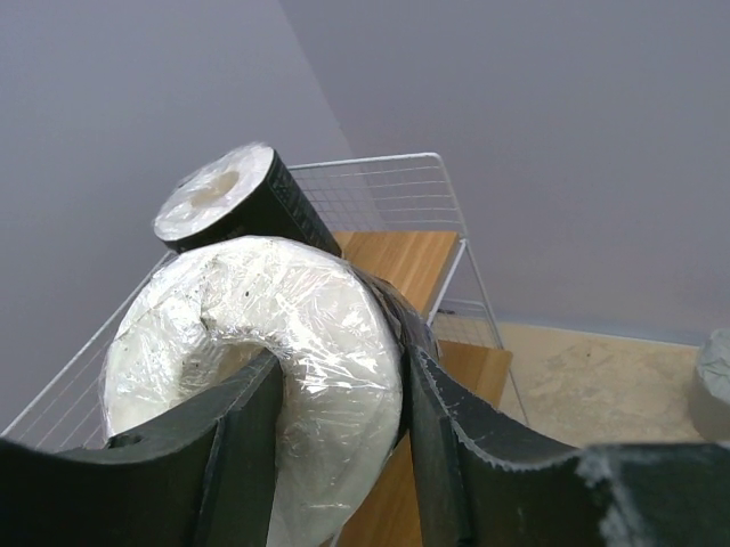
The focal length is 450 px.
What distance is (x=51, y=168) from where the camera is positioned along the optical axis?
0.345 meters

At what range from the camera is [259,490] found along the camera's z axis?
10.0 centimetres

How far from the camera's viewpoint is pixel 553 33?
1.342ft

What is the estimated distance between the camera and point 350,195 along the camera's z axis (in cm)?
65.0

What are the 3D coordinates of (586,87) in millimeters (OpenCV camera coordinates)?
(210, -186, 432)

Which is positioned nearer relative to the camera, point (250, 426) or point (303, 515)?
point (250, 426)

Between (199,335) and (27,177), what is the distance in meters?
0.319

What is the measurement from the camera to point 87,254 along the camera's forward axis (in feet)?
1.224

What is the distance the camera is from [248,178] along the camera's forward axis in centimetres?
29.1

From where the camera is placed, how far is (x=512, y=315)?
750 mm

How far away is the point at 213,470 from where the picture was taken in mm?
71

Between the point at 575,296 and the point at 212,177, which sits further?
the point at 575,296

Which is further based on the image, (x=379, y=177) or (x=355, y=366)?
(x=379, y=177)

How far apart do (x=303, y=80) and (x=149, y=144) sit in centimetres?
22.1

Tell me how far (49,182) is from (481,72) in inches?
16.27

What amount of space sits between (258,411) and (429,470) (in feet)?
0.128

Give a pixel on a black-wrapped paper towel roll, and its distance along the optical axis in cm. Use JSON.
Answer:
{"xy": [262, 332], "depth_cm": 11.8}

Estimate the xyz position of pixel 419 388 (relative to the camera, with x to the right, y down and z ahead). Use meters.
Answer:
(0.011, 0.026, 0.104)
